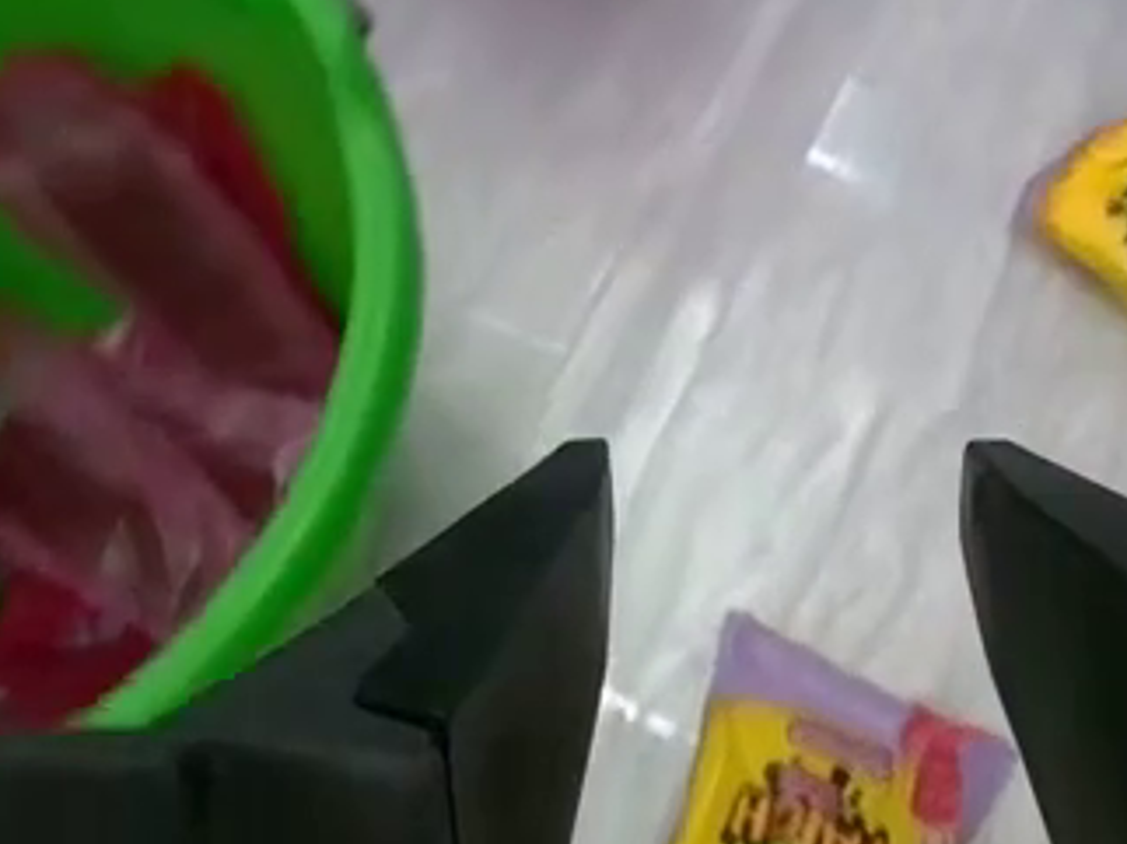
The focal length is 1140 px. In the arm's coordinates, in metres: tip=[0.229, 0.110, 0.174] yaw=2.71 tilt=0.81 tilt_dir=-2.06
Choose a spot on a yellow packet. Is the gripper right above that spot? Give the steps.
Yellow packet: pixel (824, 810)
Going straight down, the gripper lands at: (698, 723)
Offset right in the picture: about 0.027 m
Offset up in the picture: about -0.020 m
Picture right, in the arm's axes = (cos(yaw), sin(yaw)) = (cos(2.71), sin(2.71)) = (-0.908, 0.418)
Picture up, in the arm's axes = (-sin(yaw), cos(yaw)) = (-0.418, -0.908)
Move = offset right * picture right + offset up * picture up = 0.027 * (-0.908, 0.418) + (-0.020) * (-0.418, -0.908) = (-0.016, 0.029) m
Goal = tip + move = (0.229, 0.110) + (-0.016, 0.029) = (0.213, 0.139) m
Length of the move = sqrt((-0.016)^2 + 0.029^2) = 0.033 m
Lined up (within 0.02 m)? 0.033 >= 0.02, so no
